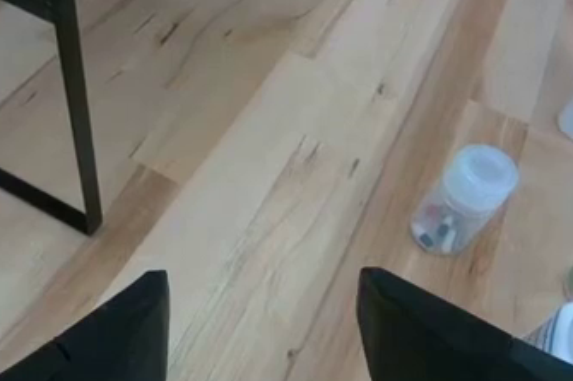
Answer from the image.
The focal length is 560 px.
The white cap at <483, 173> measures 3.7 centimeters across.
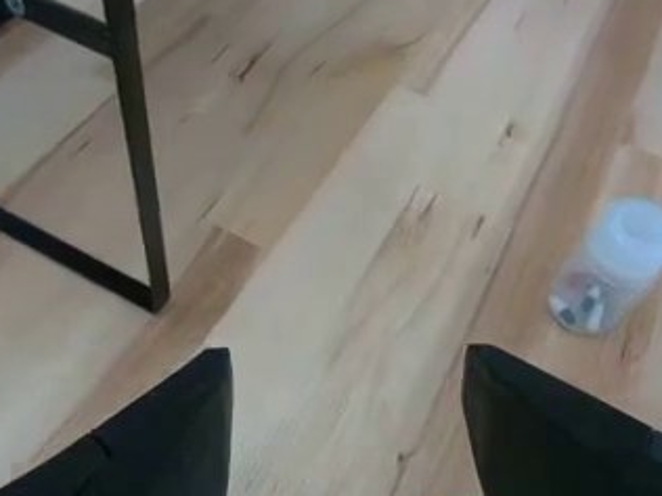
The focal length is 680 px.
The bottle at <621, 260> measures 3.2 centimeters across.
